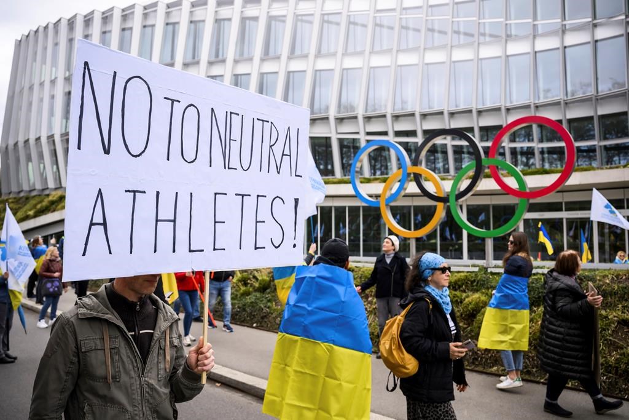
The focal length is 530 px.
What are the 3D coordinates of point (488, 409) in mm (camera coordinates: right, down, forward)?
(2020, 2308, 6195)

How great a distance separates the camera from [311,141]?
1272 inches

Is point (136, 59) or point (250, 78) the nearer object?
point (136, 59)

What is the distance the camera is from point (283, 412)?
4.40m

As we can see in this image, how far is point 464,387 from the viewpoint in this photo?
4340 mm

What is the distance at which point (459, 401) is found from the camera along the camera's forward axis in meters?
6.44

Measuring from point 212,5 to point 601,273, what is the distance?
102 ft

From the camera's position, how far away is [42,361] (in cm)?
267

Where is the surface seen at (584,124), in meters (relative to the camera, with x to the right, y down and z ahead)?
(13.02, -4.12, 25.77)

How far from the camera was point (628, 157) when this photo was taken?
2467 centimetres

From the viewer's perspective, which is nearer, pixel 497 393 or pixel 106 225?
pixel 106 225

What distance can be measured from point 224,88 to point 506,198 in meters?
24.0

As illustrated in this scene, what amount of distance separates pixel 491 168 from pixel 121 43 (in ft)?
104

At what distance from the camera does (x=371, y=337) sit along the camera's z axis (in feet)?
31.5

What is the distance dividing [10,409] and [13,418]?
36cm

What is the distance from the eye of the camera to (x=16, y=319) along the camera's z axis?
13211 millimetres

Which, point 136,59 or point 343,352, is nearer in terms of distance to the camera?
point 136,59

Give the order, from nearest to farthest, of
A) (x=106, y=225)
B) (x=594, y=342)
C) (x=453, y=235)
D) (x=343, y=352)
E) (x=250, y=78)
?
(x=106, y=225), (x=343, y=352), (x=594, y=342), (x=453, y=235), (x=250, y=78)

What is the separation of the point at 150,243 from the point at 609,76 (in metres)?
27.2

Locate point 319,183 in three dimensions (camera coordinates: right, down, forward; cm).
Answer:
(6, -32, 639)

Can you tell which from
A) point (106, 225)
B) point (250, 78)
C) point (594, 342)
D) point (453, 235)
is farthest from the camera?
point (250, 78)

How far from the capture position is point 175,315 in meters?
3.04

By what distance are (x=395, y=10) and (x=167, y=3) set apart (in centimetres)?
1566
